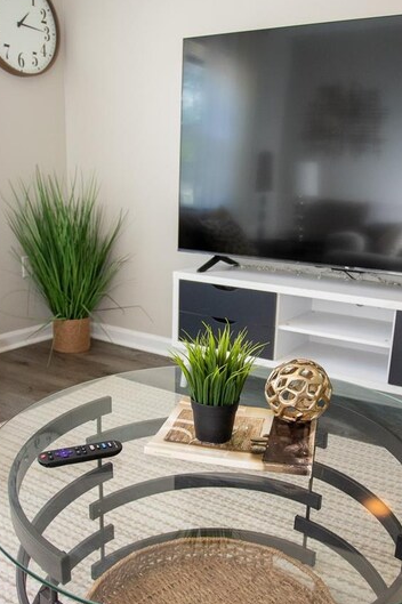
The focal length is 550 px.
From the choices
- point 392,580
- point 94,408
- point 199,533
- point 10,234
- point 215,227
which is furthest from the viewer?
point 10,234

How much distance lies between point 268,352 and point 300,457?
1.31 m

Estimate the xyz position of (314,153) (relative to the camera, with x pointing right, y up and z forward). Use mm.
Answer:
(499, 645, 2396)

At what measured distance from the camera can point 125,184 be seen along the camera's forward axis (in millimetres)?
3277

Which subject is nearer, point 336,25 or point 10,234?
point 336,25

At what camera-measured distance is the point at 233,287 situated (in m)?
2.51

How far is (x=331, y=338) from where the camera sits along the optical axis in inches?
98.9

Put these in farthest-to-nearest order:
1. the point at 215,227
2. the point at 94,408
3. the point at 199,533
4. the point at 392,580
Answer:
the point at 215,227 > the point at 94,408 > the point at 199,533 > the point at 392,580

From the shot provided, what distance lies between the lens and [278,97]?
8.03 ft

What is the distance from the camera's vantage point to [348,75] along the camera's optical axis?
227 cm

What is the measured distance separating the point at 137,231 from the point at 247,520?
2.36 meters

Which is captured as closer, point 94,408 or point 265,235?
point 94,408

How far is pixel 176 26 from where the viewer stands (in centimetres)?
294

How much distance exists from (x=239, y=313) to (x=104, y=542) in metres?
1.57

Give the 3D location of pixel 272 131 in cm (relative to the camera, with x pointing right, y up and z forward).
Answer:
(32, 76, 248)

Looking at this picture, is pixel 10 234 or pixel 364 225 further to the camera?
pixel 10 234

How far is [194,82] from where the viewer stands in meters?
2.67

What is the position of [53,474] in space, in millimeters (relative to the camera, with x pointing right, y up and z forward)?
(-297, -351, 1134)

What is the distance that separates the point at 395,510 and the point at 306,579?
0.80 feet

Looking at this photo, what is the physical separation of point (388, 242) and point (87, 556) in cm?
179

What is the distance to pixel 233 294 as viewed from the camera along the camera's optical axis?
2.52 metres

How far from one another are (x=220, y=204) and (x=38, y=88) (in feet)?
4.64

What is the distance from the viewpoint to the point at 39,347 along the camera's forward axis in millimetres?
3336
